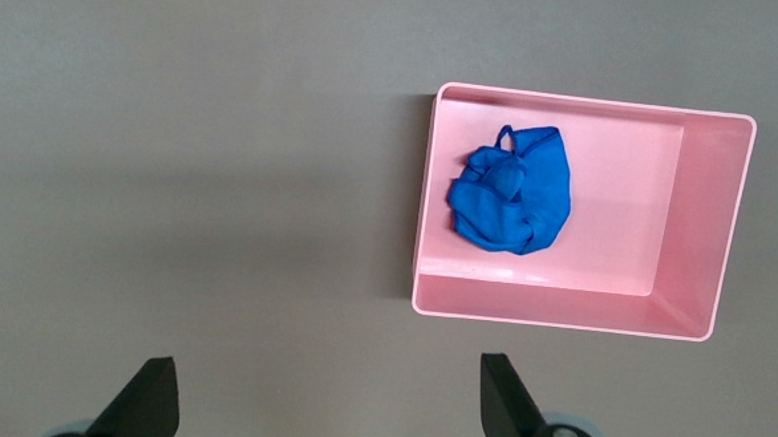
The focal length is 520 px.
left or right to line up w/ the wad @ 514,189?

right

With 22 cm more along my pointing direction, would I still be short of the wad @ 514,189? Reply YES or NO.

YES.

